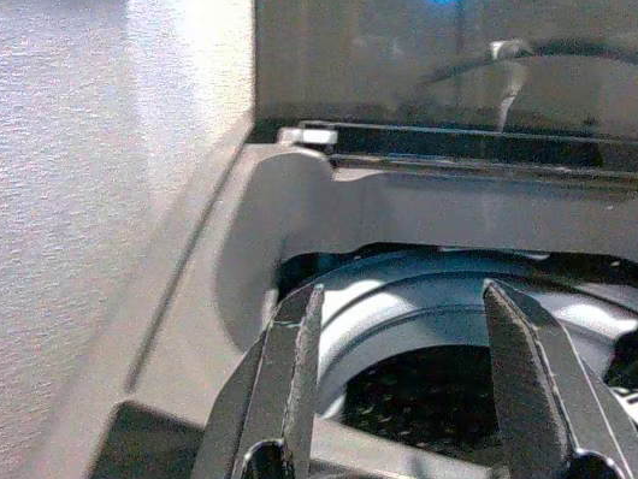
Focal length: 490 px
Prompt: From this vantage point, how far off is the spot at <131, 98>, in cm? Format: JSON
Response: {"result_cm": 46.4}

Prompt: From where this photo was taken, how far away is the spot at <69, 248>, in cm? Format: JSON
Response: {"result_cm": 36.9}

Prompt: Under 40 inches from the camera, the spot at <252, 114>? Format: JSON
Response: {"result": true}

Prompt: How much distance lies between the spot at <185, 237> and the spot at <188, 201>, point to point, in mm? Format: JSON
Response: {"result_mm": 59}

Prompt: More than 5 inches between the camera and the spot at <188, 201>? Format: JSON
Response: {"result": true}

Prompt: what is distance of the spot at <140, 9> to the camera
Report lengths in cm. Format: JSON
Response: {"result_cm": 47.2}

